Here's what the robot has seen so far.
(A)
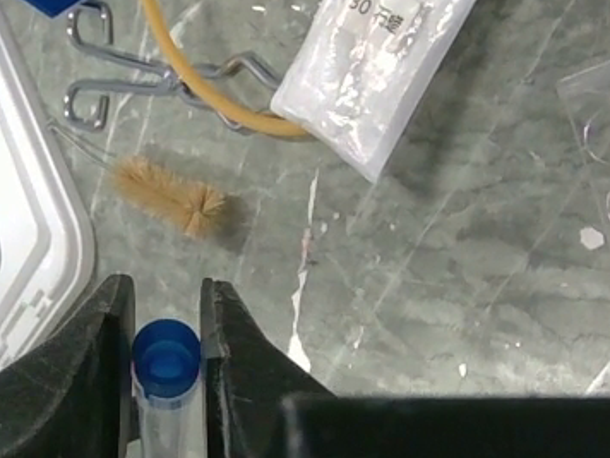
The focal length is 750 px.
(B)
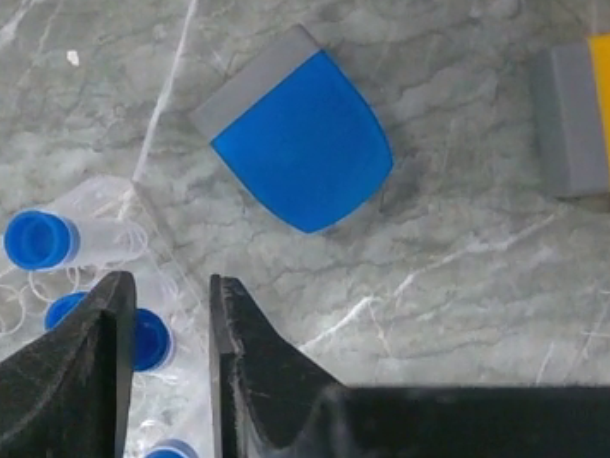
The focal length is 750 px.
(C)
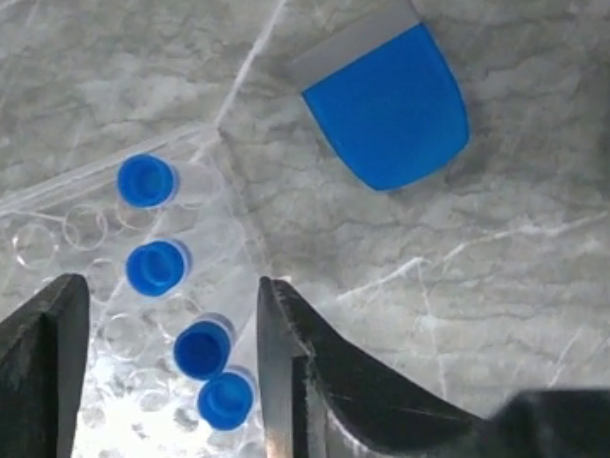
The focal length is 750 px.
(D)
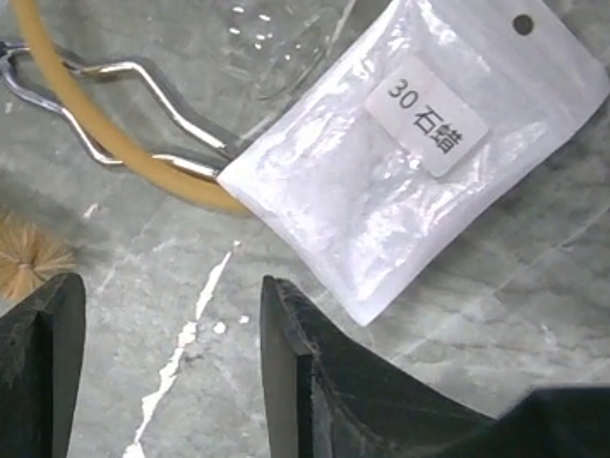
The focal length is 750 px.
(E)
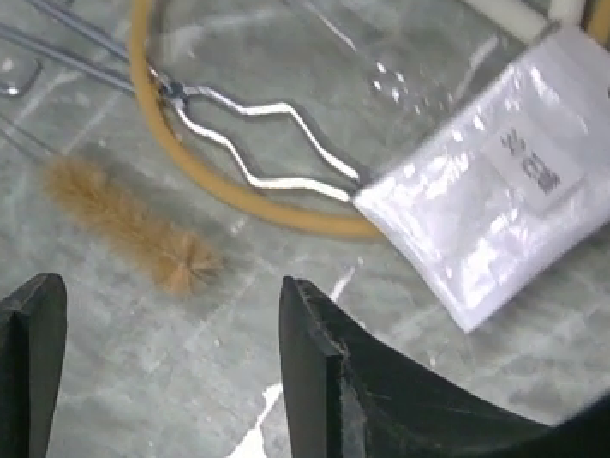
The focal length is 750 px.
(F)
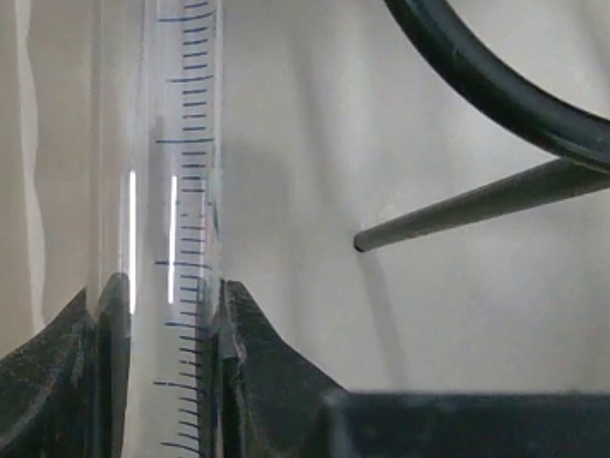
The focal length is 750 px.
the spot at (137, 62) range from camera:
11 cm.
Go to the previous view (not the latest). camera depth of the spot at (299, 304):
13 cm.
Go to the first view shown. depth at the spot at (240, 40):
35 cm.
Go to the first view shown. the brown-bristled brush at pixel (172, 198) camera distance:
37 cm.
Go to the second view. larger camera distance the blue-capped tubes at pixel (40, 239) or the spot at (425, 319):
The spot at (425, 319).
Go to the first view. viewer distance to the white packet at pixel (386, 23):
27 cm.
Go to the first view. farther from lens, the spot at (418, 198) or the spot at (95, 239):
The spot at (95, 239).
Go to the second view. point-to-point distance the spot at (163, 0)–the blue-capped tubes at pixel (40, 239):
11 cm.
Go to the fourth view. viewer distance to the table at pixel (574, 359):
23 cm.
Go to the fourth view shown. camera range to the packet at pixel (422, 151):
21 cm.
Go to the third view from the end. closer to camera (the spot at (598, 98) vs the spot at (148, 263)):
The spot at (598, 98).
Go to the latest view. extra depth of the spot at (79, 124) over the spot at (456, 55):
12 cm.
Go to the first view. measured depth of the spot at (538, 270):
26 cm.
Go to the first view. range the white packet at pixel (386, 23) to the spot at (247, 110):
9 cm.
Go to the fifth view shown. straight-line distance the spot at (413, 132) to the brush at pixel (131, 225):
12 cm.
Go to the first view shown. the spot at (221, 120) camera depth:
35 cm.
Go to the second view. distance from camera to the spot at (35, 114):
24 cm.
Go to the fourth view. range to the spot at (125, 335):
25 cm.
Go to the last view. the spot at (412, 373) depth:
22 cm.
